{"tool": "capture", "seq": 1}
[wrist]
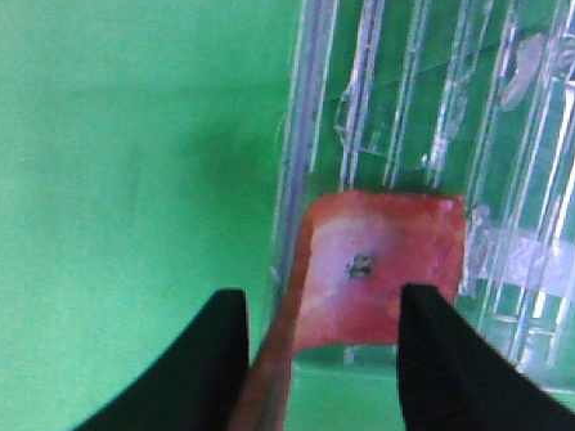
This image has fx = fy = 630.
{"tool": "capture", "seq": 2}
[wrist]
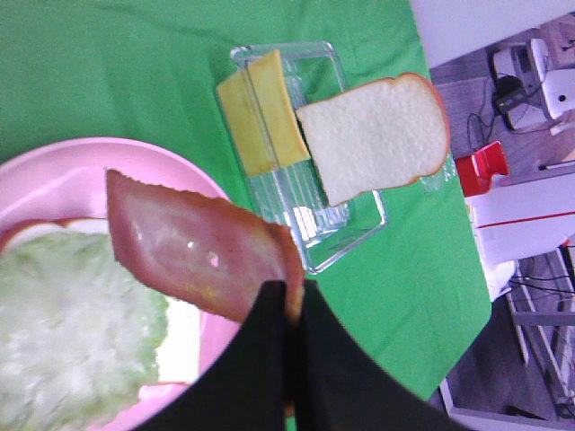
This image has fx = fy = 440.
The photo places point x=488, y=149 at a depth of 197.7cm.
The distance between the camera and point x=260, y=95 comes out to 34.9cm.
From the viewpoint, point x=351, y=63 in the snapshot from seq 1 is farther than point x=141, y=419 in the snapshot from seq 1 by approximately 7.2cm.
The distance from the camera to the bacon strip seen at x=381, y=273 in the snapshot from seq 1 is 16.4cm.
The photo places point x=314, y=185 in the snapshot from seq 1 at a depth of 16.1cm.
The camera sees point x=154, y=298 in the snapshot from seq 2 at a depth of 27.8cm.
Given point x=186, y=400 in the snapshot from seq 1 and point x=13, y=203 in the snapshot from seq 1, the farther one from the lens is point x=13, y=203 in the snapshot from seq 1.
